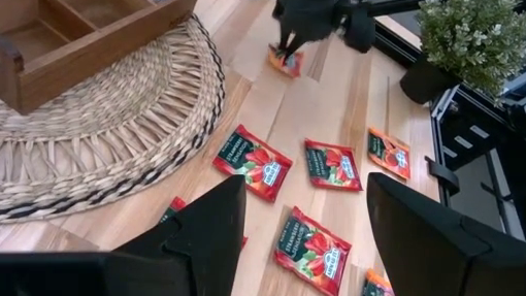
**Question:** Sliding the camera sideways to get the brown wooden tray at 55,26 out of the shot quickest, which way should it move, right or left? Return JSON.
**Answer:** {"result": "right"}

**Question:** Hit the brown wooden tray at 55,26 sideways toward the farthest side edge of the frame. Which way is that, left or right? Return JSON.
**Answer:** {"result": "right"}

